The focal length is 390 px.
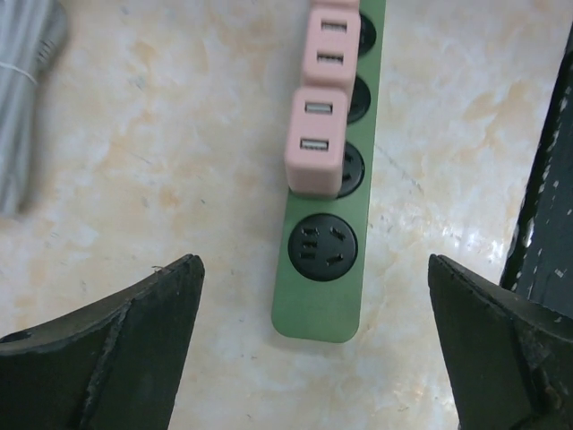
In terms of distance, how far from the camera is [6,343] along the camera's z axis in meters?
0.074

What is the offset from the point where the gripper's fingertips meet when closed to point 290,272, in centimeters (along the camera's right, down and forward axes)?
(-0.8, 1.1, 5.4)

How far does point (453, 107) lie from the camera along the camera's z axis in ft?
0.824

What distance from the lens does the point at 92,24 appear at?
0.943ft

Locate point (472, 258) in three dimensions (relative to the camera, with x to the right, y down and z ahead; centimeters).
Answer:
(11.2, 2.6, 22.5)

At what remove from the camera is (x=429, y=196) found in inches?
9.33

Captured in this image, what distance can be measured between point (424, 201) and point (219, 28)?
18.8cm

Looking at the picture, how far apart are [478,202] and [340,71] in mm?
125

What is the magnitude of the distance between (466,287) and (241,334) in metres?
0.148

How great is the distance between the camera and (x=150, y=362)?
0.106 m

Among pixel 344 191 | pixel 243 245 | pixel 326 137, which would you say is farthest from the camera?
pixel 243 245

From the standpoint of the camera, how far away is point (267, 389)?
0.708 ft

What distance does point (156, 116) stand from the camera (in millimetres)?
264

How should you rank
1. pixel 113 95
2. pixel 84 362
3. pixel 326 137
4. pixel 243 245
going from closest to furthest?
pixel 84 362
pixel 326 137
pixel 243 245
pixel 113 95

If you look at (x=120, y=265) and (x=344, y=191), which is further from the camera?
(x=120, y=265)

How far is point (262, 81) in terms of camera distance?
266 mm

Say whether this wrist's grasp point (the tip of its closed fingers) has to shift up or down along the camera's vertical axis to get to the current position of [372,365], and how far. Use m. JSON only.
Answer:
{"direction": "down", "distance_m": 0.066}

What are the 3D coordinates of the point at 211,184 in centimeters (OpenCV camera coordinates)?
(-4.7, -2.0, 24.9)

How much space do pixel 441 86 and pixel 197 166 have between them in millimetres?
172

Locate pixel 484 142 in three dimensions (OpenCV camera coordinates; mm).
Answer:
(130, -47, 243)

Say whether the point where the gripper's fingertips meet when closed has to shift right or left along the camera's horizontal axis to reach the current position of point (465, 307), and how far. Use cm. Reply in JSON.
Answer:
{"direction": "right", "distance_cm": 4.1}

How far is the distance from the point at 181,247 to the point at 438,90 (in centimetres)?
19.7

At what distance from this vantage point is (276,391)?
0.706ft

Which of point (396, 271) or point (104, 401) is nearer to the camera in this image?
point (104, 401)

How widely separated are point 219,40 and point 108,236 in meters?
0.153

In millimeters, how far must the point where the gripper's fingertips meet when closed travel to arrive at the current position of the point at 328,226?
59

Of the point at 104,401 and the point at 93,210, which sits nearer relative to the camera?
the point at 104,401
